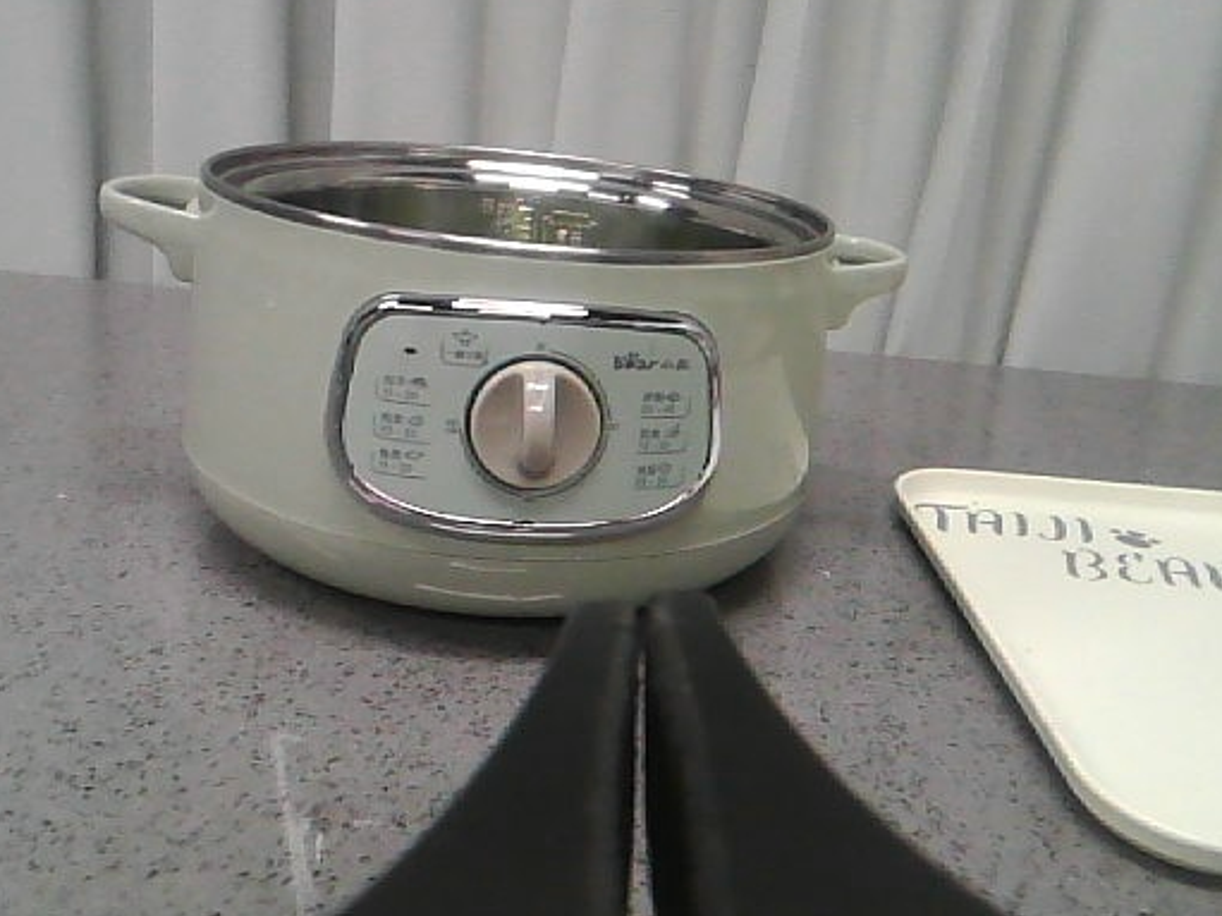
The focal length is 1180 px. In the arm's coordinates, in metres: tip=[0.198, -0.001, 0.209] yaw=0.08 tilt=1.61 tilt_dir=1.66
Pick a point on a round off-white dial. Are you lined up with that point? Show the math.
Round off-white dial: pixel (534, 417)
Going straight down, the gripper lands: below the image
Offset right in the image ≈ -0.018 m
Offset up in the image ≈ 0.212 m
Image right, in the arm's axes = (cos(yaw), sin(yaw)) = (cos(0.08), sin(0.08)) = (0.997, 0.080)
Image up, in the arm's axes = (-sin(yaw), cos(yaw)) = (-0.080, 0.997)
Move = offset right × image right + offset up × image up = -0.018 × (0.997, 0.080) + 0.212 × (-0.080, 0.997) = (-0.035, 0.210) m
New position = tip + move = (0.198, -0.001) + (-0.035, 0.210) = (0.163, 0.209) m
Length of the move = √((-0.035)² + 0.210²) = 0.213 m
Lined up (within 0.02 m)? 0.213 ≥ 0.02, so no
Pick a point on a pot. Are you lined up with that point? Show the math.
Pot: pixel (498, 381)
Going straight down, the gripper lands: below the image
Offset right in the image ≈ -0.030 m
Offset up in the image ≈ 0.220 m
Image right, in the arm's axes = (cos(yaw), sin(yaw)) = (cos(0.08), sin(0.08)) = (0.997, 0.080)
Image up, in the arm's axes = (-sin(yaw), cos(yaw)) = (-0.080, 0.997)
Move = offset right × image right + offset up × image up = -0.030 × (0.997, 0.080) + 0.220 × (-0.080, 0.997) = (-0.048, 0.217) m
New position = tip + move = (0.198, -0.001) + (-0.048, 0.217) = (0.150, 0.216) m
Length of the move = √((-0.048)² + 0.217²) = 0.222 m
Lined up (within 0.02 m)? 0.222 ≥ 0.02, so no
